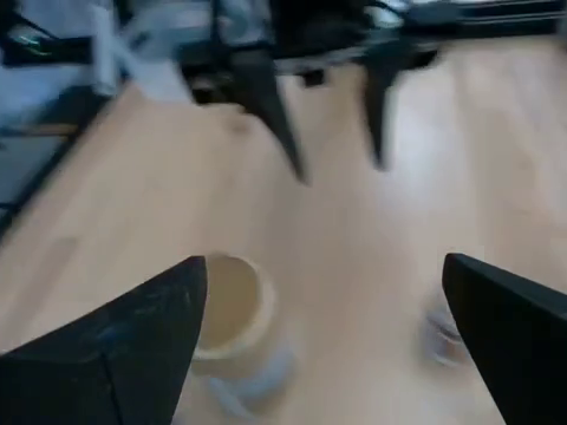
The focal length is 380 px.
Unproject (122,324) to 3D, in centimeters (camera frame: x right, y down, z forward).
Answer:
(-2.8, 1.9, 6.6)

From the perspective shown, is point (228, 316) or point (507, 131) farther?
point (507, 131)

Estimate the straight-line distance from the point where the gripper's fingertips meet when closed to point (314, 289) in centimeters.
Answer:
20.6

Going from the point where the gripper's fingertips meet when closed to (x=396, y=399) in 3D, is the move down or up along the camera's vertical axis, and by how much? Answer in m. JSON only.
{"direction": "down", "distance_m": 0.103}

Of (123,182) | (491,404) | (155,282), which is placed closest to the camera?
(155,282)

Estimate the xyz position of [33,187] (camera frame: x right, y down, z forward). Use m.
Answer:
(-0.298, -0.030, 0.453)

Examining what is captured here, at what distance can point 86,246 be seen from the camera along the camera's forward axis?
14.91 inches

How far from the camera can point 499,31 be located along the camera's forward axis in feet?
1.747

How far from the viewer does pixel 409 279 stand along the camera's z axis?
0.991 ft

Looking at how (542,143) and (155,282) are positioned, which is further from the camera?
(542,143)

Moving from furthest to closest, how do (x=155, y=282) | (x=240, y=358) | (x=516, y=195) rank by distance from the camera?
1. (x=516, y=195)
2. (x=240, y=358)
3. (x=155, y=282)

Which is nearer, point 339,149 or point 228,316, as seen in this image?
point 228,316

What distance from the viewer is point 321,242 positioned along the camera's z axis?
33.9 centimetres

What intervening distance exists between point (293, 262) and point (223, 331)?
158 mm

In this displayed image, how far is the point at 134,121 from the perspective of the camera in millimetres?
528

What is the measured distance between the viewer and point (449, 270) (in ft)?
0.338

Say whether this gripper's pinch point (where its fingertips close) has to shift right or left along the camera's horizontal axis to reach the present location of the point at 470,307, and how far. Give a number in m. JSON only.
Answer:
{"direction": "right", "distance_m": 0.034}

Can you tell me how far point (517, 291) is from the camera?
0.258 feet

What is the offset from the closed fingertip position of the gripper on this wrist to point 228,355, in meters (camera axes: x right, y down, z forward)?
(-0.036, 0.046, 0.063)

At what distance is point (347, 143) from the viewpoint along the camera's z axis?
425 mm

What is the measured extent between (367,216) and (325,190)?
53mm

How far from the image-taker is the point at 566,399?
0.214 feet

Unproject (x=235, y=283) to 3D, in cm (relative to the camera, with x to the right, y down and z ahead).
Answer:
(-2.4, 3.6, 19.1)

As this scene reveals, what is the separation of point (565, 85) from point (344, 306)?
383 millimetres

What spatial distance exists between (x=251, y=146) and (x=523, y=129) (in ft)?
0.970

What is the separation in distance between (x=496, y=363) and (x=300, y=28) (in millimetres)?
216

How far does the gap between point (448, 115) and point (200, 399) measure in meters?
0.383
